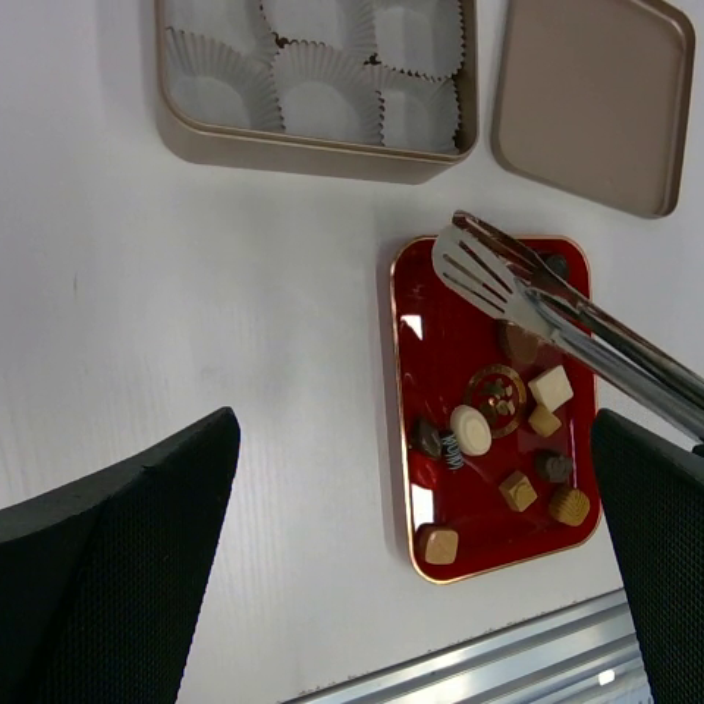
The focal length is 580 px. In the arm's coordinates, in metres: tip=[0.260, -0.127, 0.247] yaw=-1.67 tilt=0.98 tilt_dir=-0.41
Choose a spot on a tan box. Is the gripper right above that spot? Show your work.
Tan box: at (198, 143)
Where the gripper would land: (259, 395)
Error right in the image ~ -0.041 m
Error up in the image ~ 0.140 m
Image right, in the arm's axes = (cos(yaw), sin(yaw)) = (cos(-1.67), sin(-1.67)) = (-0.099, -0.995)
Image up, in the arm's axes = (-sin(yaw), cos(yaw)) = (0.995, -0.099)
Move = error right * image right + error up * image up = -0.041 * (-0.099, -0.995) + 0.140 * (0.995, -0.099) = (0.143, 0.027) m
Goal = tip + move = (0.260, -0.127) + (0.143, 0.027) = (0.403, -0.100) m
Length of the move = sqrt(0.143**2 + 0.027**2) = 0.146 m
Lined up (within 0.02 m)? 0.146 >= 0.02, so no
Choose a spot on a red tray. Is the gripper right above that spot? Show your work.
Red tray: at (443, 338)
Where the gripper would land: (259, 395)
Error right in the image ~ 0.126 m
Error up in the image ~ 0.040 m
Image right, in the arm's axes = (cos(yaw), sin(yaw)) = (cos(-1.67), sin(-1.67)) = (-0.099, -0.995)
Image up, in the arm's axes = (-sin(yaw), cos(yaw)) = (0.995, -0.099)
Move = error right * image right + error up * image up = 0.126 * (-0.099, -0.995) + 0.040 * (0.995, -0.099) = (0.027, -0.129) m
Goal = tip + move = (0.260, -0.127) + (0.027, -0.129) = (0.287, -0.256) m
Length of the move = sqrt(0.027**2 + (-0.129)**2) = 0.132 m
Lined up (within 0.02 m)? 0.132 >= 0.02, so no
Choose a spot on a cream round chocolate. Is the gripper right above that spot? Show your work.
Cream round chocolate: at (470, 424)
Where the gripper would land: (259, 395)
Error right in the image ~ 0.143 m
Error up in the image ~ -0.022 m
Image right, in the arm's axes = (cos(yaw), sin(yaw)) = (cos(-1.67), sin(-1.67)) = (-0.099, -0.995)
Image up, in the arm's axes = (-sin(yaw), cos(yaw)) = (0.995, -0.099)
Move = error right * image right + error up * image up = 0.143 * (-0.099, -0.995) + (-0.022) * (0.995, -0.099) = (-0.036, -0.140) m
Goal = tip + move = (0.260, -0.127) + (-0.036, -0.140) = (0.224, -0.267) m
Length of the move = sqrt((-0.036)**2 + (-0.140)**2) = 0.145 m
Lined up (within 0.02 m)? 0.145 >= 0.02, so no
